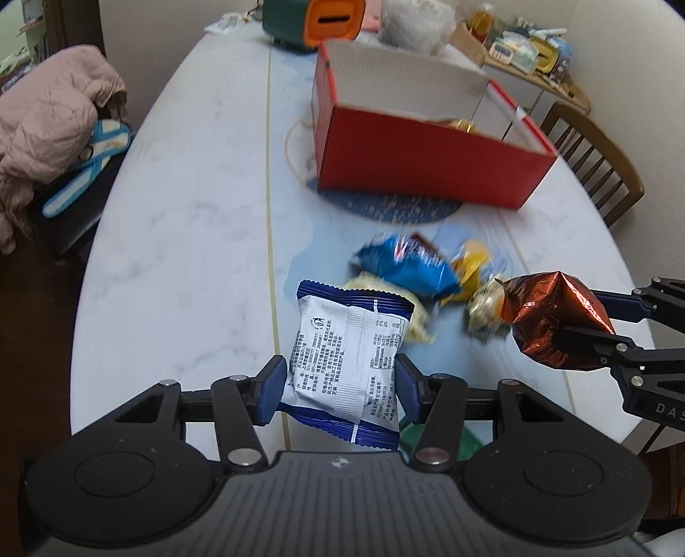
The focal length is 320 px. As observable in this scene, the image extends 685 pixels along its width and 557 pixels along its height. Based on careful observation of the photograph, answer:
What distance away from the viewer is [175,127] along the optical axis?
1.186 ft

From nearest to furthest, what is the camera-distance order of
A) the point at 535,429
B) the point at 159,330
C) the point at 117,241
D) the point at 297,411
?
the point at 535,429 → the point at 297,411 → the point at 159,330 → the point at 117,241

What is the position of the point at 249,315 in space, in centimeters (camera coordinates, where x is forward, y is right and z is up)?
(25.4, -7.3, -2.5)

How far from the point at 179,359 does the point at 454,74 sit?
52.1 centimetres

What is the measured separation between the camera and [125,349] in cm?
21.7

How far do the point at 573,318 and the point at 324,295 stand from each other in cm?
14.3

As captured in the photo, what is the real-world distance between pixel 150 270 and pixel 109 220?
0.09 meters

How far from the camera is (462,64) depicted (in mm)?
706

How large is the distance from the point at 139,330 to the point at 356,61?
433 mm

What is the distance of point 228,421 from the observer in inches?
2.95

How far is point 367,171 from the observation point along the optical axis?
12.46 inches

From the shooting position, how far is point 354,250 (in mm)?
304

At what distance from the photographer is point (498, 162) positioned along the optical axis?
304 millimetres

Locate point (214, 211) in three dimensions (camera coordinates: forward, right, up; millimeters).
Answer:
(300, -125, 74)

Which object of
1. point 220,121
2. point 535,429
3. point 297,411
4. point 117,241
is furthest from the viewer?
point 220,121

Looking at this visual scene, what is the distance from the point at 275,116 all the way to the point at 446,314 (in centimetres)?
34.2

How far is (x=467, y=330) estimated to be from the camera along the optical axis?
28.2 cm

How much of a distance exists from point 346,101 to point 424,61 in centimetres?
13.9

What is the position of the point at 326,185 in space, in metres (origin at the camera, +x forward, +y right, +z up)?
(0.331, -0.014, 0.107)

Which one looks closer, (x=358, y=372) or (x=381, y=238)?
(x=358, y=372)

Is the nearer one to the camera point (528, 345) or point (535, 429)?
point (535, 429)

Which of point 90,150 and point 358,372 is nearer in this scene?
point 358,372

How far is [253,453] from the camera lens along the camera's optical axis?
0.06 m
